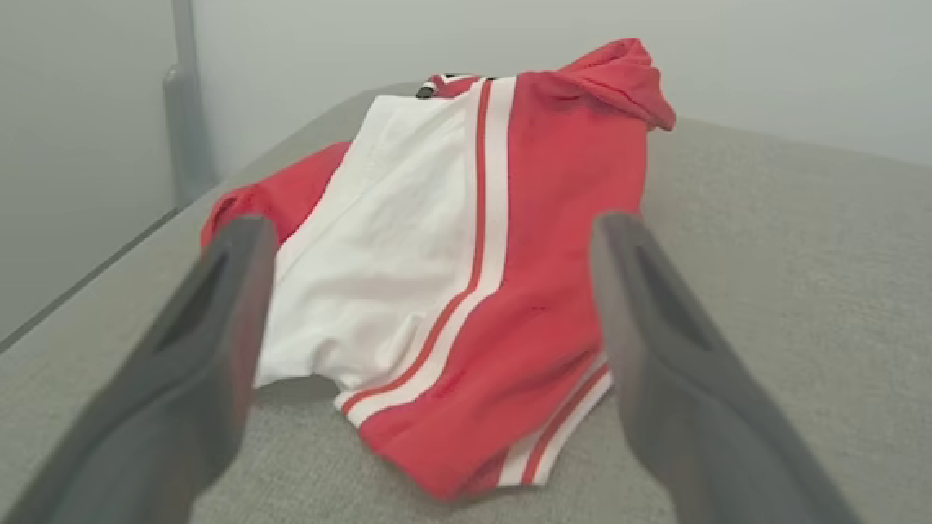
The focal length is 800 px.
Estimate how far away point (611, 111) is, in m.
0.33
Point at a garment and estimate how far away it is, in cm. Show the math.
Location: (467, 258)
Opposite edges: (414, 97), (544, 484)
Size in the image = √((544 - 414)² + (484 - 97)²) = 408 px
Physical size ≈ 15.8 cm
Distance from the camera = focal length × physical size / size in the image = 800 × 15.8 / 408 = 31.0 cm
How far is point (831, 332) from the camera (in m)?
0.33
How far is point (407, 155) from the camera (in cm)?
32.3
